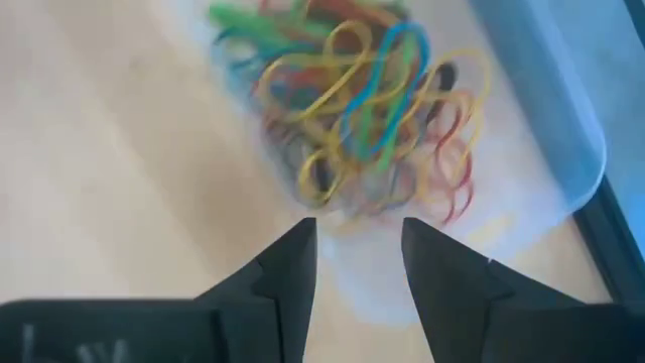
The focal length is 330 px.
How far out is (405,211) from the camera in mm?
227

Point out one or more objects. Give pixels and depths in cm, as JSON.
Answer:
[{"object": "bin", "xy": [564, 172], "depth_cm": 24.8}]

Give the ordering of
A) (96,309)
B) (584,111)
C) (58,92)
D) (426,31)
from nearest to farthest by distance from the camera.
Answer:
(96,309) < (58,92) < (426,31) < (584,111)

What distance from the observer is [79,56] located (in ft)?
0.613

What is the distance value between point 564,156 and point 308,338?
23.2 centimetres

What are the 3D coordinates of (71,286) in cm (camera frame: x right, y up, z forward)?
(-14.9, -6.2, 19.3)

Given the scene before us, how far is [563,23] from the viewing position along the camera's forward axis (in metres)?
0.241

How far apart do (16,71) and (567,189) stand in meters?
0.371

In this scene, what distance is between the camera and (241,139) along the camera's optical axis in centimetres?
20.6

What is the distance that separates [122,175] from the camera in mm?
195

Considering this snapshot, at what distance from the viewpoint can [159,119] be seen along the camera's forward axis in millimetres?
197

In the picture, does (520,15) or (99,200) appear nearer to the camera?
(99,200)

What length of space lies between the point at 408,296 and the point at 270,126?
0.152 metres

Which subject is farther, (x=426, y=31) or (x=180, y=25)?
(x=426, y=31)

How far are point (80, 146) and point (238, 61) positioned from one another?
4.14 inches

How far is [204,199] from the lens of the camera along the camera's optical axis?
204mm

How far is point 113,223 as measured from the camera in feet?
0.640

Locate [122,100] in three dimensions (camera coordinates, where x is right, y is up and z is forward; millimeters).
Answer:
(-118, 48, 192)
